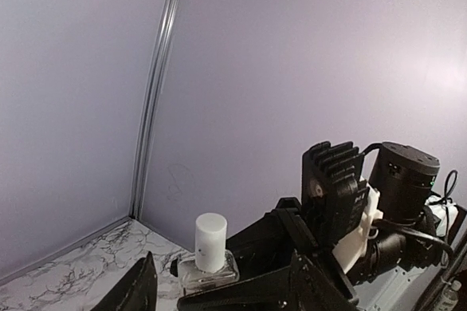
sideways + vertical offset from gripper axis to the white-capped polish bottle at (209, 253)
left: 0.007 m, down: 0.023 m
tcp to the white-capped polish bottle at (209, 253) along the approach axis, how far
0.028 m
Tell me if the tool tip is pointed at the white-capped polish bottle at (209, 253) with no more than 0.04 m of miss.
yes
